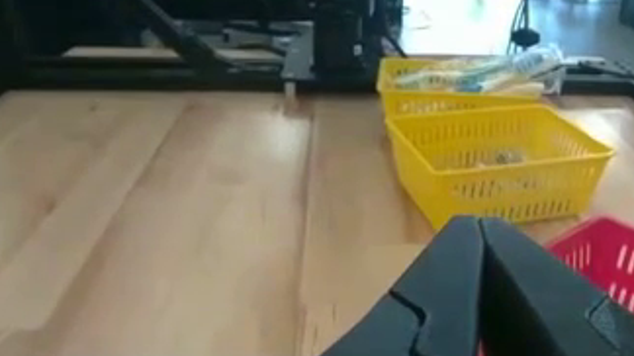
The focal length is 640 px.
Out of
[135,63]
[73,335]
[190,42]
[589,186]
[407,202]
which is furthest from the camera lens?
[135,63]

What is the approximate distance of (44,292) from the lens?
1.361ft

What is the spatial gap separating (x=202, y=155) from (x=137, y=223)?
12.3cm

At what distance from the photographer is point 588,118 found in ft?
2.198

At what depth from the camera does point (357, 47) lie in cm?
73.5

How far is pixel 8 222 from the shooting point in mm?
491

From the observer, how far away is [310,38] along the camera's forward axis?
855 millimetres

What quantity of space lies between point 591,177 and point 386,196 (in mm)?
162

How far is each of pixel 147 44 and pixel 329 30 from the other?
0.367m

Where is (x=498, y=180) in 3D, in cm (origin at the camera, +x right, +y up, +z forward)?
(12.7, -0.2, 43.5)

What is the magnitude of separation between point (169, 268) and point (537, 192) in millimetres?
257

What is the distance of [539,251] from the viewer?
0.087 m

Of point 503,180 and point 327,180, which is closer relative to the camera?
point 503,180

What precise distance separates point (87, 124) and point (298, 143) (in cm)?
21.2

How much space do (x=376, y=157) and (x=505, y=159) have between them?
117mm

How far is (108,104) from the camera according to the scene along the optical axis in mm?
711

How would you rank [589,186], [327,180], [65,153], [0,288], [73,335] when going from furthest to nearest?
[65,153] > [327,180] > [589,186] > [0,288] > [73,335]

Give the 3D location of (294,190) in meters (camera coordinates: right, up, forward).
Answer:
(-0.015, -0.009, 0.526)

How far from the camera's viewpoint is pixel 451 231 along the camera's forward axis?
3.77 inches

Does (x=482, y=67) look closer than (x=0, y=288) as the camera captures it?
No

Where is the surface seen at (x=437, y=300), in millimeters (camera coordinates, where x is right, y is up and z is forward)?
(14, -14, 73)

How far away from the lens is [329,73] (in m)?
0.743

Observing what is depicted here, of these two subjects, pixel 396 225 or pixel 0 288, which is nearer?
pixel 0 288
